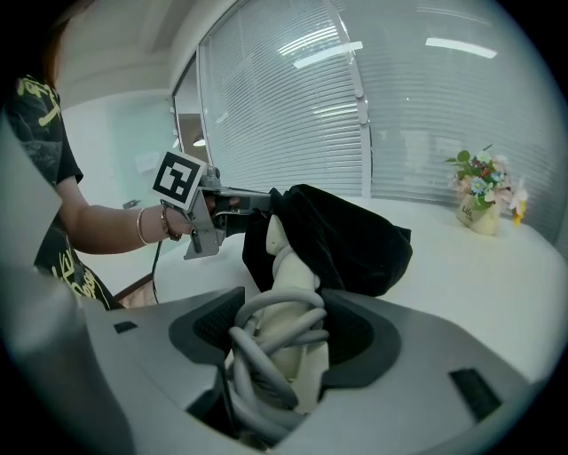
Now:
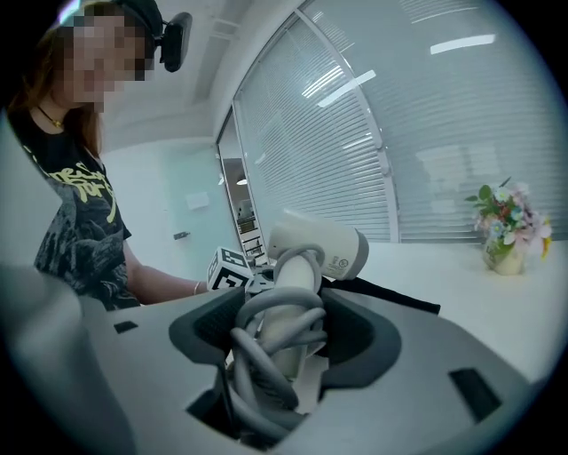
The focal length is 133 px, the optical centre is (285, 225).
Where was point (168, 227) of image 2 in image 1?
[114, 195]
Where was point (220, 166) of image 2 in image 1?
[174, 122]
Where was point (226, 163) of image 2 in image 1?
[182, 118]
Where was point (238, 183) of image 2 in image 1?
[195, 144]
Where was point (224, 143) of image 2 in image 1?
[181, 96]
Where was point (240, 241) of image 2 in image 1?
hidden
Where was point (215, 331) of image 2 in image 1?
on the gripper
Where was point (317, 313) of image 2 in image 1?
on the gripper
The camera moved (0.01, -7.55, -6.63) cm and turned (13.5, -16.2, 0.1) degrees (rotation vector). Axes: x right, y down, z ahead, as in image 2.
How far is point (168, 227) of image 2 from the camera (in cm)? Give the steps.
Same point in image 1: (114, 195)
Lens distortion: too large to triangulate
Depth by eye ~ 142.9 cm
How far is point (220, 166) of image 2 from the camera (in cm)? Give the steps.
Same point in image 1: (174, 122)
Lens distortion: too large to triangulate
Depth by eye ~ 193.9 cm
